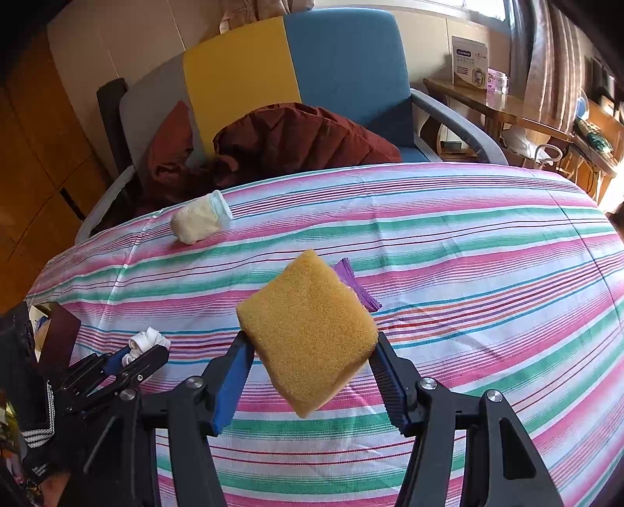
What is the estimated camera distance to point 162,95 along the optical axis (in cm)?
57.7

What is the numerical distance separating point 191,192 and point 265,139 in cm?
26.1

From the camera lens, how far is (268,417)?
148mm

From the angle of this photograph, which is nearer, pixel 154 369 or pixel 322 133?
pixel 154 369

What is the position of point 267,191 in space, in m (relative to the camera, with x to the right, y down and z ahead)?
(-0.058, -0.110, 0.311)

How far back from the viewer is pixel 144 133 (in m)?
0.671

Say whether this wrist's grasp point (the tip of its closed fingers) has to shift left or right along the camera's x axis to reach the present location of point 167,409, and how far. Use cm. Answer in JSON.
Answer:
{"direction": "left", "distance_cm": 5.0}

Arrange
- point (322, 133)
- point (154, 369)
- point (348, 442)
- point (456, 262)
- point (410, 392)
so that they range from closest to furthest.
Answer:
point (410, 392), point (348, 442), point (154, 369), point (456, 262), point (322, 133)

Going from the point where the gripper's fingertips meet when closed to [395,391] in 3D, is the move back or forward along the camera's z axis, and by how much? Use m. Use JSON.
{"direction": "back", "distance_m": 0.052}

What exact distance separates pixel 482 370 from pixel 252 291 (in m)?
0.210

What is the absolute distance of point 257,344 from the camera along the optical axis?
0.106m

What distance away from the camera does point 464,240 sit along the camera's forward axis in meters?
0.210

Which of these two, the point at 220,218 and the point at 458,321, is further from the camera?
the point at 220,218

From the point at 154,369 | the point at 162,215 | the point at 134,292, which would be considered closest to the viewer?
the point at 154,369

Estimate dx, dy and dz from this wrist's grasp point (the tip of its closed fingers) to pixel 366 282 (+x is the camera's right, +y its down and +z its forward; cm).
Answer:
(4.7, -2.8, 7.4)

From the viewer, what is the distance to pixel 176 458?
0.135 feet

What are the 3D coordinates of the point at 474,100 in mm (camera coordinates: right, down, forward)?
(524, -550, 473)

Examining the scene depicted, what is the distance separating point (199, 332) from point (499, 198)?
39.0 centimetres

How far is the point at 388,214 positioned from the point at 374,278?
0.086m

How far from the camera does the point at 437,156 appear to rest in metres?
0.679

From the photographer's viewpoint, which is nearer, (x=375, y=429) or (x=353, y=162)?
(x=375, y=429)

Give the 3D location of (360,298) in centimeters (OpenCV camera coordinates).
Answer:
(3.7, 1.8, 17.0)

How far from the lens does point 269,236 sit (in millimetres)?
258

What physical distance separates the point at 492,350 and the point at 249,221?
0.938 ft

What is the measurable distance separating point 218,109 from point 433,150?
3.268 feet

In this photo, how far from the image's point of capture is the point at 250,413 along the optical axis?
151 mm

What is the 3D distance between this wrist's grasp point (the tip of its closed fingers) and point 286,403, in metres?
0.065
